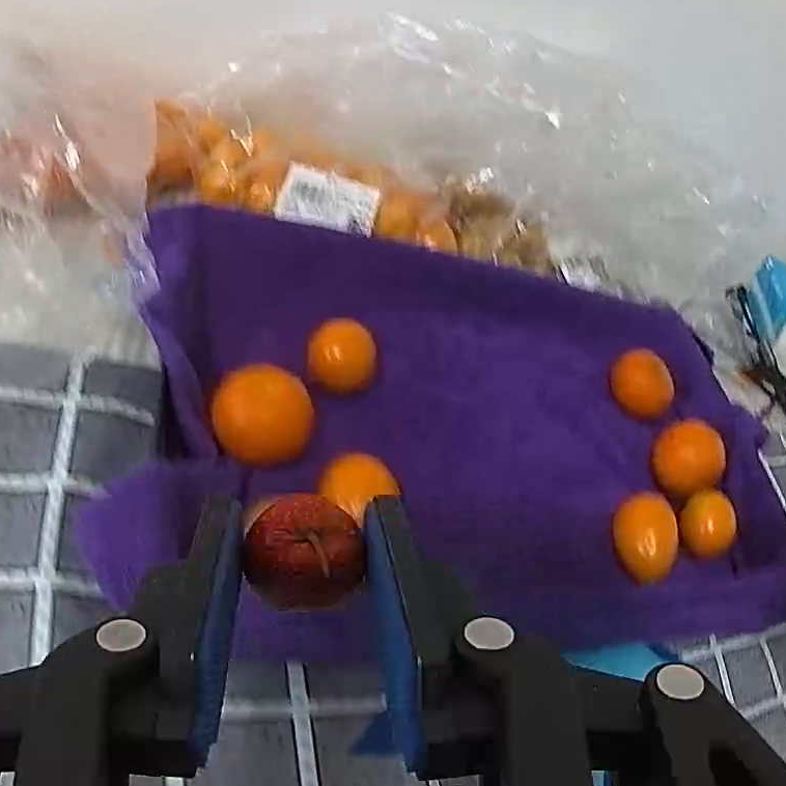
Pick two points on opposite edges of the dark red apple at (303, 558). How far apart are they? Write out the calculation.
Real size ≈ 2.2 cm
Edges: (301, 492), (306, 610)
Size in pixels = sqrt((306 - 301)^2 + (610 - 492)^2) = 118 px
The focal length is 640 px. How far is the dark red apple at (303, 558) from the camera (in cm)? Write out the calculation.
Depth = focal length * real size / size in pixels = 640 * 2.2 / 118 = 11.9 cm
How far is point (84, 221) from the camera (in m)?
0.285
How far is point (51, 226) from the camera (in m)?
0.277
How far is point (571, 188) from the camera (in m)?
0.416
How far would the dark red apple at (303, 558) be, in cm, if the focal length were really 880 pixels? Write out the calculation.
Depth = focal length * real size / size in pixels = 880 * 2.2 / 118 = 16.4 cm
